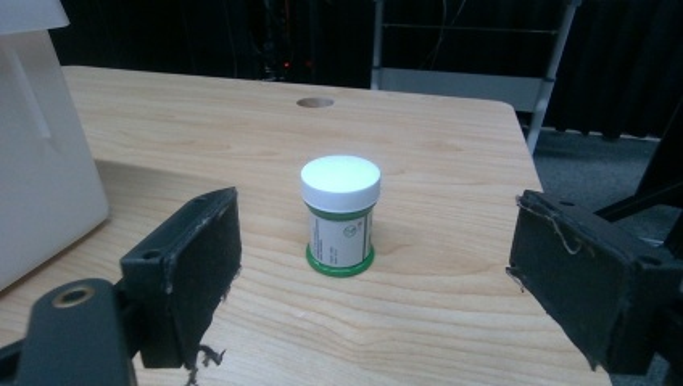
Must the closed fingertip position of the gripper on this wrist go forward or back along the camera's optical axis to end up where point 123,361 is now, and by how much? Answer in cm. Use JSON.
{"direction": "back", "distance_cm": 6.4}

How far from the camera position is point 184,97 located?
48.1cm

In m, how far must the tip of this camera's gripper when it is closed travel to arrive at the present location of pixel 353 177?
0.059

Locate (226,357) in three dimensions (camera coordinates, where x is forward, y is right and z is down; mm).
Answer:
(145, -47, 68)

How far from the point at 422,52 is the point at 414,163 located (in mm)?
1694

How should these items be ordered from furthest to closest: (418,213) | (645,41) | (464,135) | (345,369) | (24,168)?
(645,41)
(464,135)
(418,213)
(24,168)
(345,369)

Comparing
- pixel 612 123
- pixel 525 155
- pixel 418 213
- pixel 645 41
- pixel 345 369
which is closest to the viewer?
pixel 345 369

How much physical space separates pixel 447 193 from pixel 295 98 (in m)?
0.285

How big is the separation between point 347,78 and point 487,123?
171.9 centimetres

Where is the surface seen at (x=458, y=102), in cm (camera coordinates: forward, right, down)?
(46.3, 15.7, -12.2)

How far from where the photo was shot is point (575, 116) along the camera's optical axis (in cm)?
194.6

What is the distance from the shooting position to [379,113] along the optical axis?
420 mm

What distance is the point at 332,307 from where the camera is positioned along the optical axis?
0.551 ft

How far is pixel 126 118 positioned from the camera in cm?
40.6

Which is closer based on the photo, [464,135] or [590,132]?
[464,135]

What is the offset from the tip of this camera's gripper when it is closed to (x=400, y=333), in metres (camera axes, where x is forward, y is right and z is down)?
(0.044, 0.018, 0.054)

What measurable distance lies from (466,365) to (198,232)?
12.3cm

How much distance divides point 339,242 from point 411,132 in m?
0.220

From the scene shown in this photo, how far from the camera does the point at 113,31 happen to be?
172.5 centimetres

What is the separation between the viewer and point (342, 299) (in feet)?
0.566

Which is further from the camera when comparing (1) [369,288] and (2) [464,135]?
(2) [464,135]

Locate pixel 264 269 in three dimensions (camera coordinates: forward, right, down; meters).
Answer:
(0.190, -0.041, 0.041)

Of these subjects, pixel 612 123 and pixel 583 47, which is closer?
pixel 583 47

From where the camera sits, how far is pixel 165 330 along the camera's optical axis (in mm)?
67

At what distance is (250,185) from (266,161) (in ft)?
0.143

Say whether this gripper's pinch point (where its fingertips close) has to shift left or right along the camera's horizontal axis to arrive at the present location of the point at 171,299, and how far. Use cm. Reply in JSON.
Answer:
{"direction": "left", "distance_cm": 4.1}

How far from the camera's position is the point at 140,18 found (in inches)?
70.52
